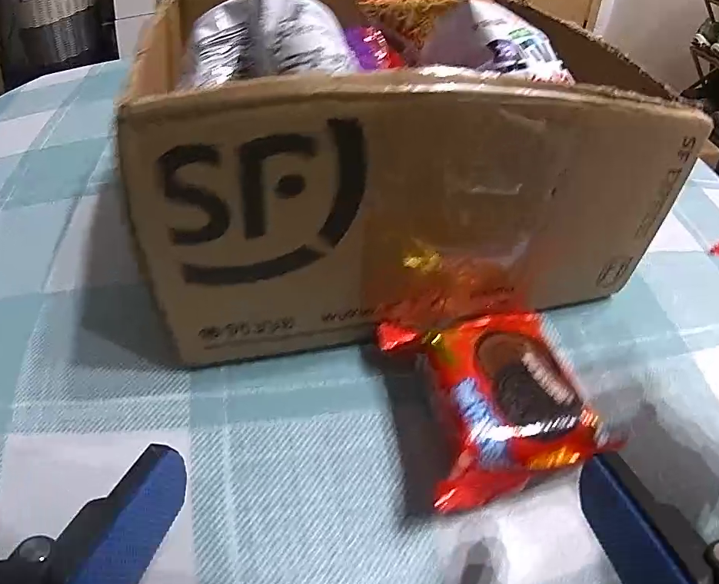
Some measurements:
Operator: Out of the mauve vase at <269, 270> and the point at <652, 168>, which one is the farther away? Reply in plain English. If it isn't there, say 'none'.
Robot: none
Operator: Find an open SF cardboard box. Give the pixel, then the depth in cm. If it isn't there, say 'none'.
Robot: <397, 178>, 17.3 cm
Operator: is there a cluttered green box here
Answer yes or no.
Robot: no
